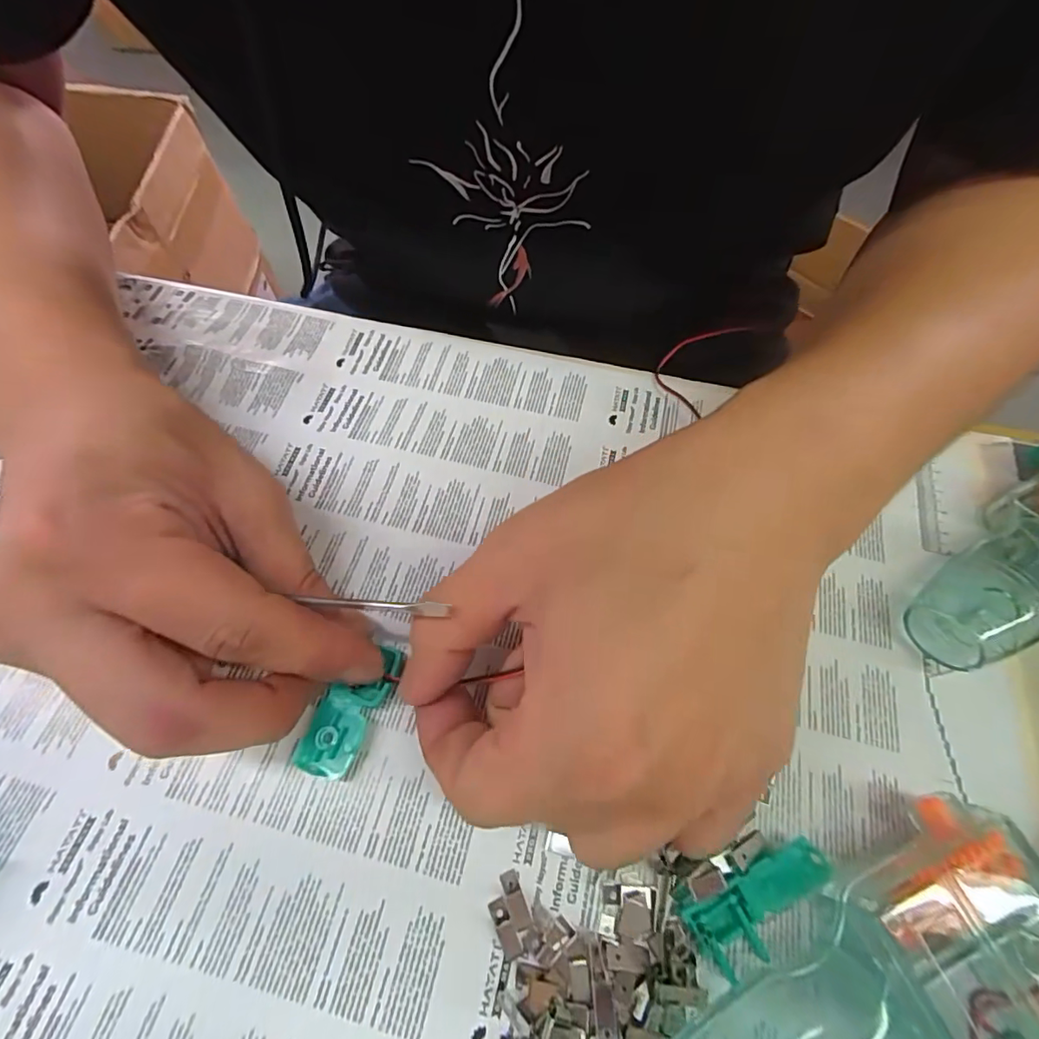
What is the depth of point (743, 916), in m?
0.142
